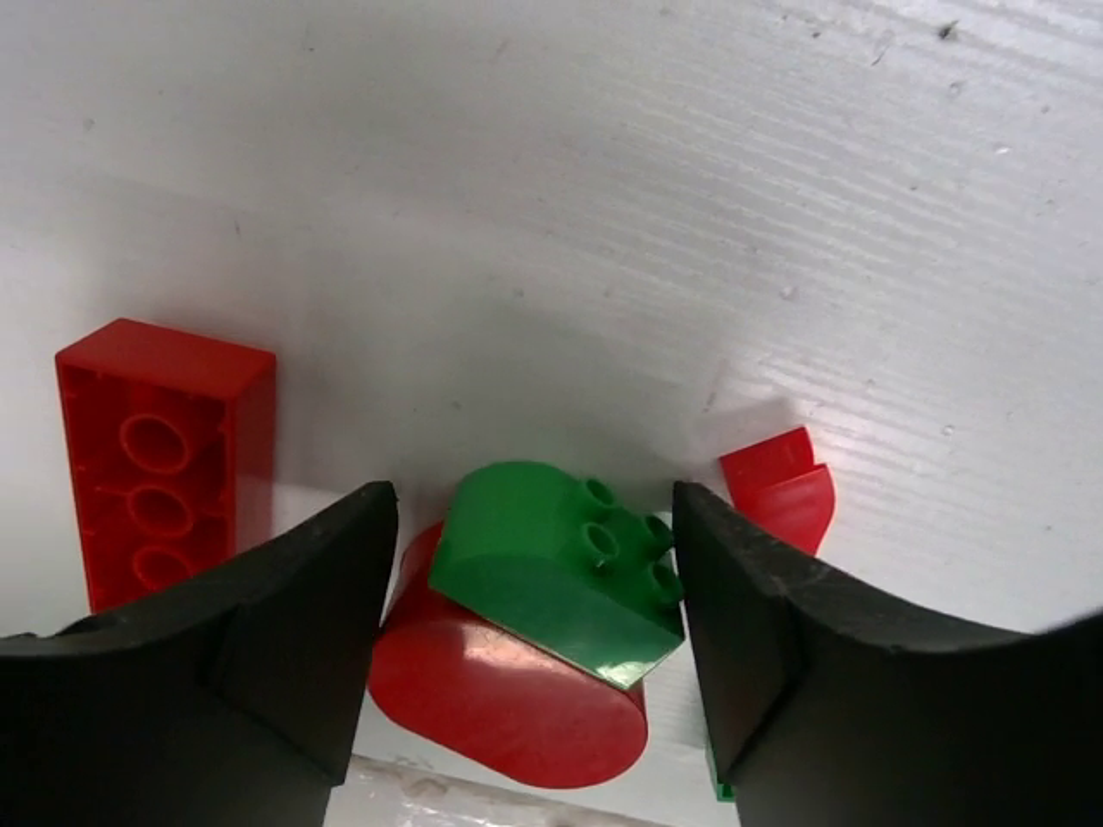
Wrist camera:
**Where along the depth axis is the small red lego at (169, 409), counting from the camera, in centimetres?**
12.1 centimetres

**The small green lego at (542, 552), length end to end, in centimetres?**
5.1 centimetres

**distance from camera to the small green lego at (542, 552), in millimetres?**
119 millimetres

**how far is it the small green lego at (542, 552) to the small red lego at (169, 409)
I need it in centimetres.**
7.2 centimetres

